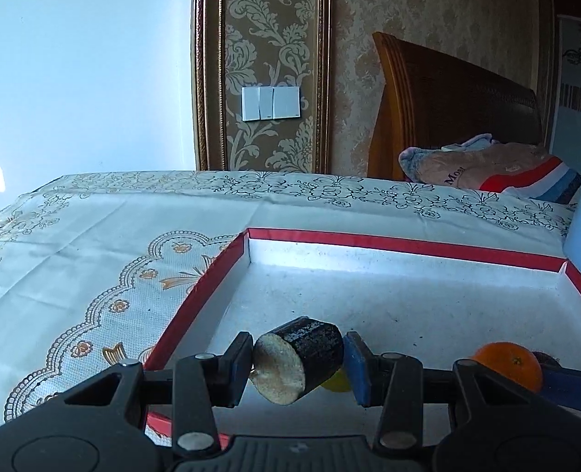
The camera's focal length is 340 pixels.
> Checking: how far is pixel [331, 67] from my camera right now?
96.0 cm
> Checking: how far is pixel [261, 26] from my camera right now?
77.3 cm
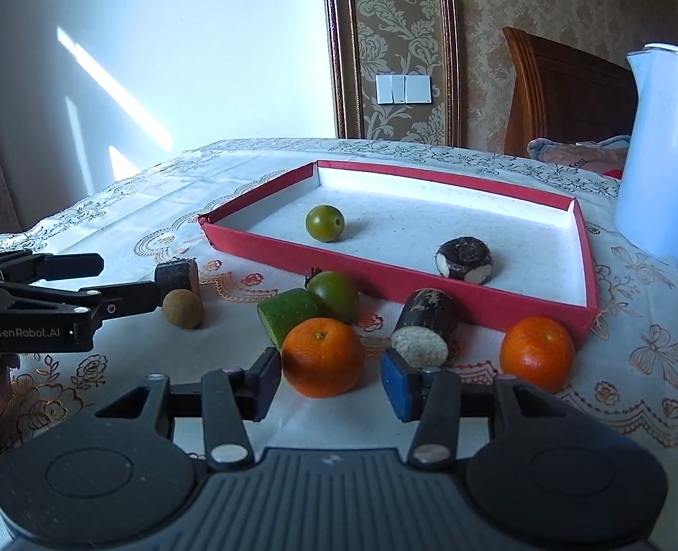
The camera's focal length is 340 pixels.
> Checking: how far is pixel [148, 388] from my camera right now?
7.5 cm
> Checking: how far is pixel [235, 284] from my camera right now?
26.7 cm
